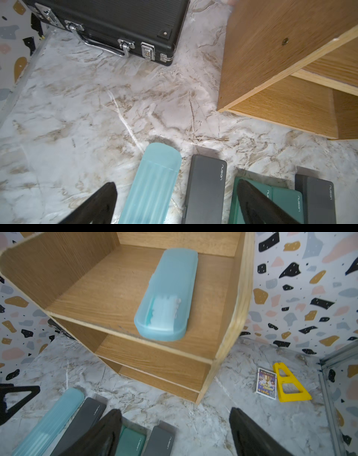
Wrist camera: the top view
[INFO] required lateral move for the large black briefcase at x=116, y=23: Left.
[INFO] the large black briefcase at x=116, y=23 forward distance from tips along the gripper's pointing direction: 22.0 cm.
